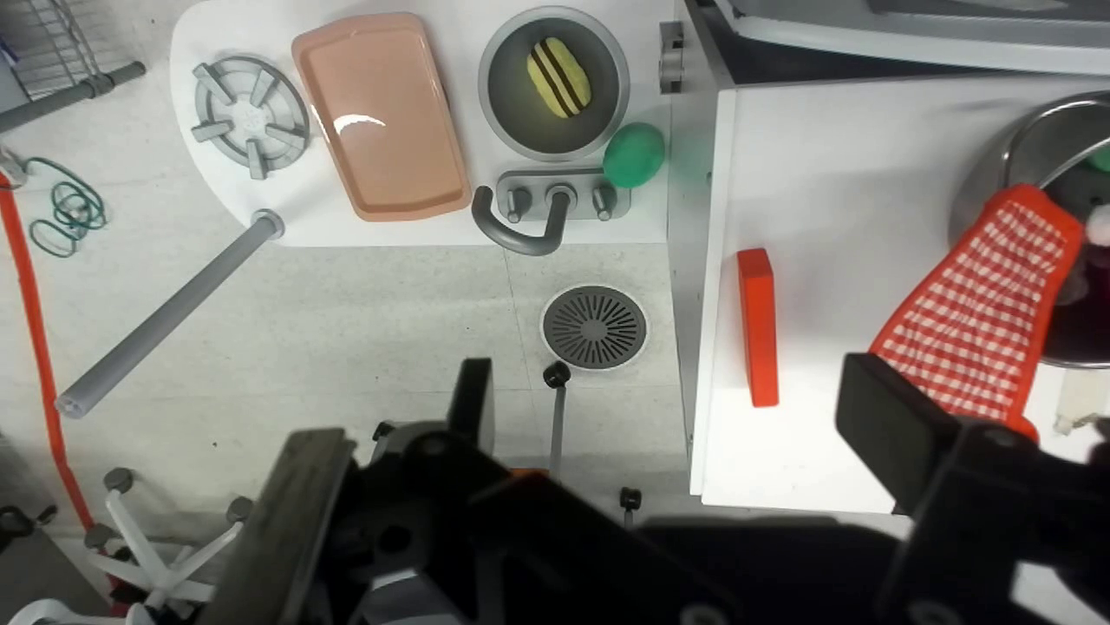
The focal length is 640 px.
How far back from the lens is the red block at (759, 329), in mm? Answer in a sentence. Measured from the camera, the red block at (759, 329) is 344 mm away.
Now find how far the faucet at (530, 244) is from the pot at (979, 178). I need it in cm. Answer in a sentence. Taking depth into account, the pot at (979, 178) and the faucet at (530, 244) are 38.4 cm apart.
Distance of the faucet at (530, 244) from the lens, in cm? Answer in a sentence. The faucet at (530, 244) has a depth from the camera of 61.5 cm.
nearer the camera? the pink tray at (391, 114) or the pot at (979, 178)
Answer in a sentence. Measured from the camera, the closer of the pink tray at (391, 114) and the pot at (979, 178) is the pot.
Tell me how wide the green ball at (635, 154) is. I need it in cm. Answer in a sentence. Side to side, the width of the green ball at (635, 154) is about 6.0 cm.
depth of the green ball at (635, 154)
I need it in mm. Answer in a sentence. The distance from the camera to the green ball at (635, 154) is 662 mm.
